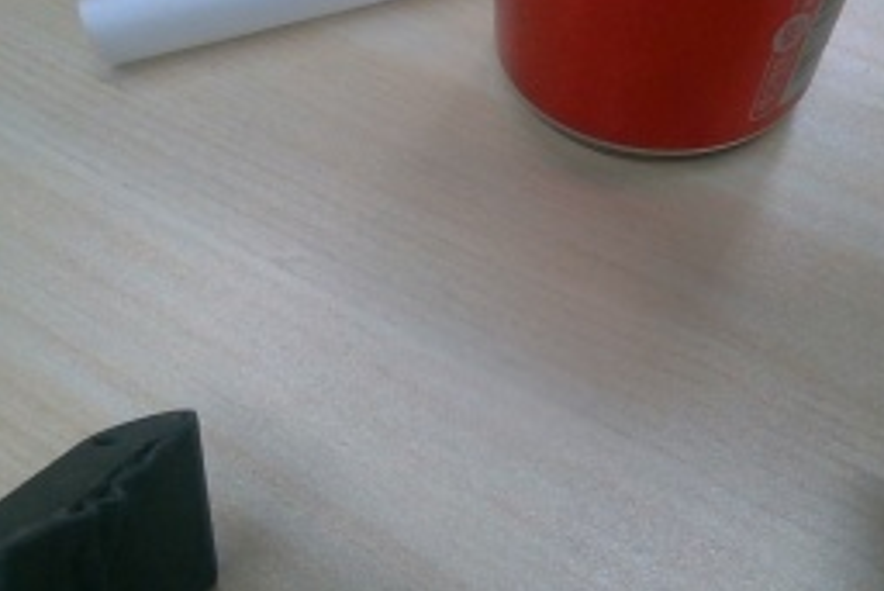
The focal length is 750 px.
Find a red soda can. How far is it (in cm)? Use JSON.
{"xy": [661, 53], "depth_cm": 10.8}
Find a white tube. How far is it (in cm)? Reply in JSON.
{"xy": [188, 8], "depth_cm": 14.1}
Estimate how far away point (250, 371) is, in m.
0.112
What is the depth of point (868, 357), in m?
0.113
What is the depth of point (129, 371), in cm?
11.2
